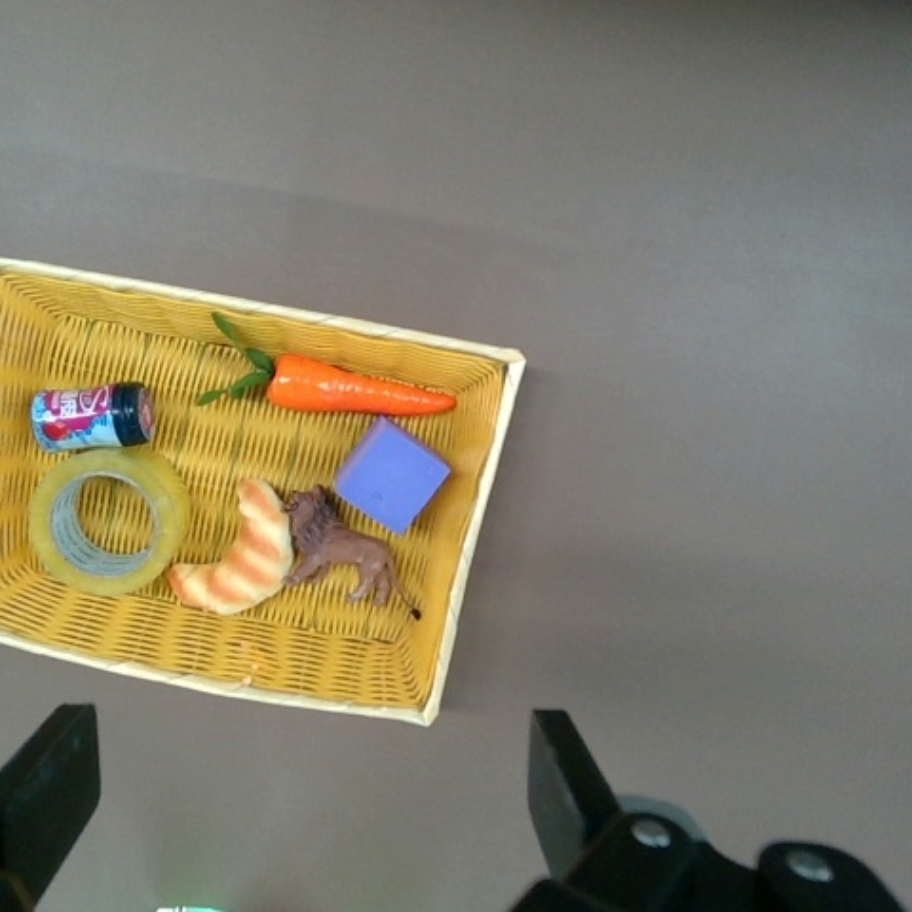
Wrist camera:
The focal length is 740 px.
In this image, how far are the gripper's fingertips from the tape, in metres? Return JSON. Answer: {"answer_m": 0.447}
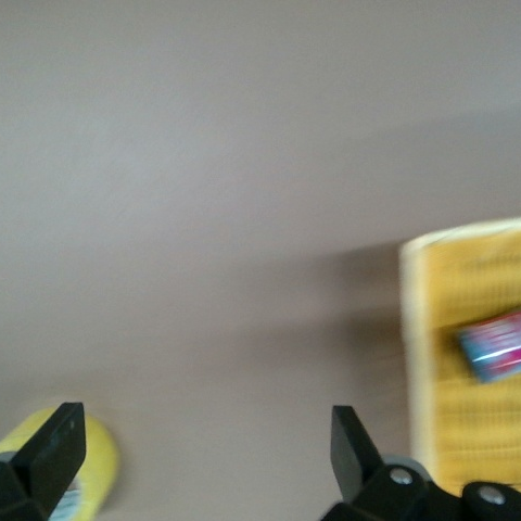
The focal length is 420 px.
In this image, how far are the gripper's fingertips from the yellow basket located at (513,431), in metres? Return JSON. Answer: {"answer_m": 0.350}
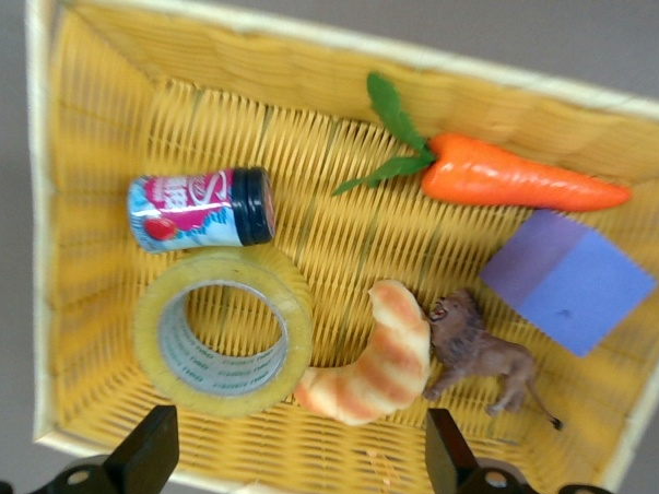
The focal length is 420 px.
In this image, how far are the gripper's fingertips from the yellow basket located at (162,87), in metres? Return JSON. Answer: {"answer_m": 0.220}
